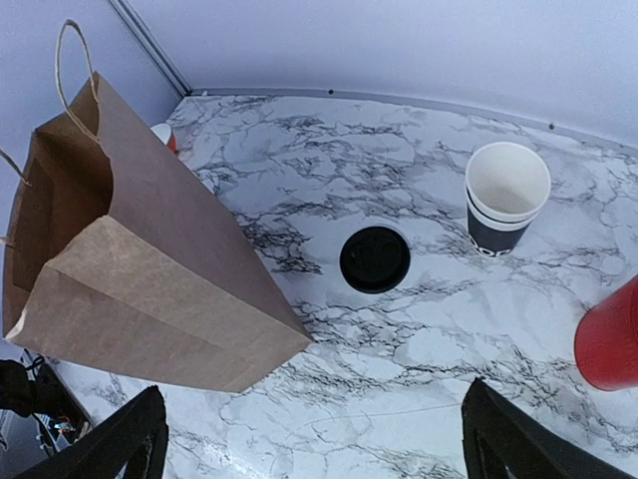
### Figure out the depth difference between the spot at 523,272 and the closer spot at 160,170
roughly 8.0 cm

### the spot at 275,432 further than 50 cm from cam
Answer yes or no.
no

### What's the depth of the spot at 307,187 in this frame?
roughly 52.2 cm

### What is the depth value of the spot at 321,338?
roughly 40.6 cm

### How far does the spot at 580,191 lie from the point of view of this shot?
roughly 37.3 cm

